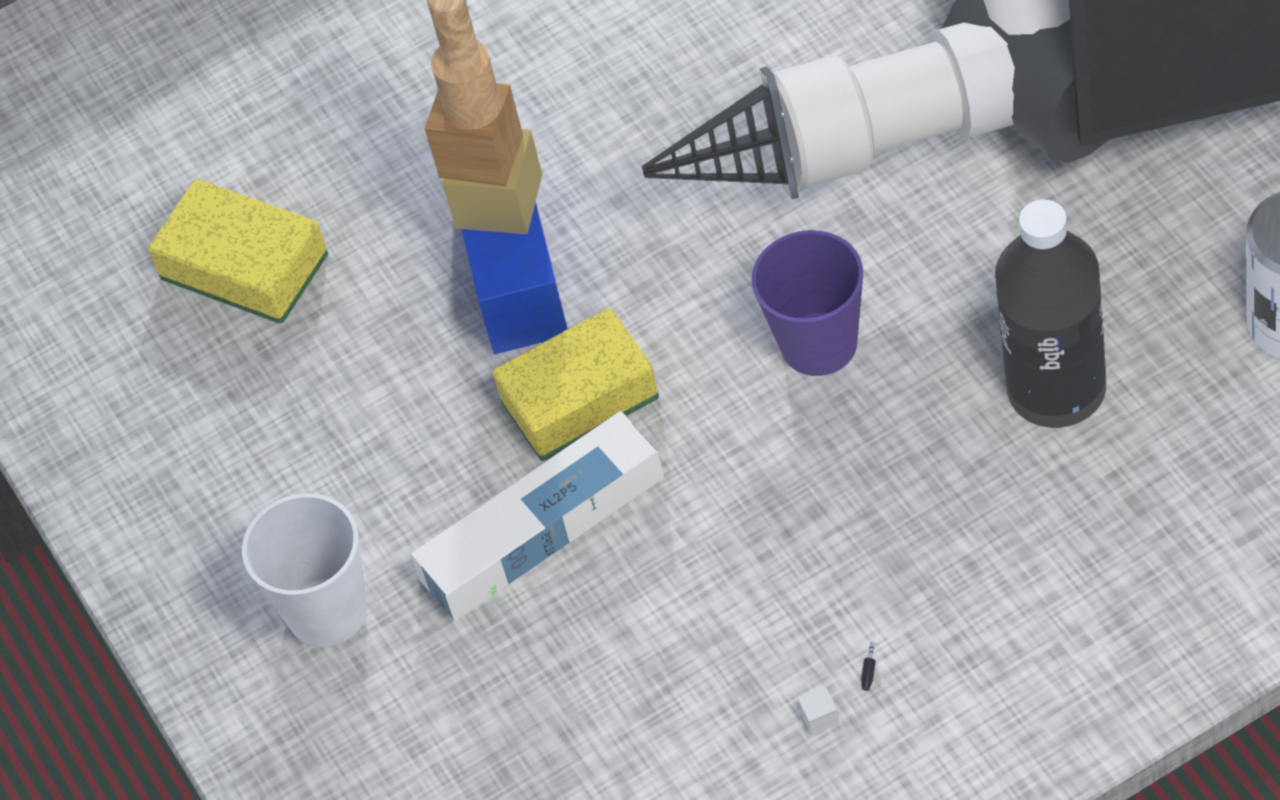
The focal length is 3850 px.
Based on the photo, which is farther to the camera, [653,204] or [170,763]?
[170,763]

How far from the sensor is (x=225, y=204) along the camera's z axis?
2.788m

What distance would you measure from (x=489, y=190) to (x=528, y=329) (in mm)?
110

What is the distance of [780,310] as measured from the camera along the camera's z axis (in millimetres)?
2685

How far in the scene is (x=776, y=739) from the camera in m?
2.529

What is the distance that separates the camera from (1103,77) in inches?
102.94

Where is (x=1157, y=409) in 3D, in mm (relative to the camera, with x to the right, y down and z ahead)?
(354, 6, 2630)

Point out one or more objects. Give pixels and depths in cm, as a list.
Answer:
- block (476,146): 262.8 cm
- cylinder (454,33): 255.0 cm

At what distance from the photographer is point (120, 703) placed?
132.75 inches

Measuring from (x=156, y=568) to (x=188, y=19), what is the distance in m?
0.491

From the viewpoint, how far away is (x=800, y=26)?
2858 mm

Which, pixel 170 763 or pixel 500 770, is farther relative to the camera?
pixel 170 763

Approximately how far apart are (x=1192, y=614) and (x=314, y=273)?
691 millimetres

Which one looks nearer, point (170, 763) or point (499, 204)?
point (499, 204)

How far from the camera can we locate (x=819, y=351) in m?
2.649

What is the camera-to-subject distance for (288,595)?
8.324ft

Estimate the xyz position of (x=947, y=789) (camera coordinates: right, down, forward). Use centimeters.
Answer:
(19.9, 25.2, 249.1)

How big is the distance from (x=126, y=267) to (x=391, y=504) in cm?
30.3
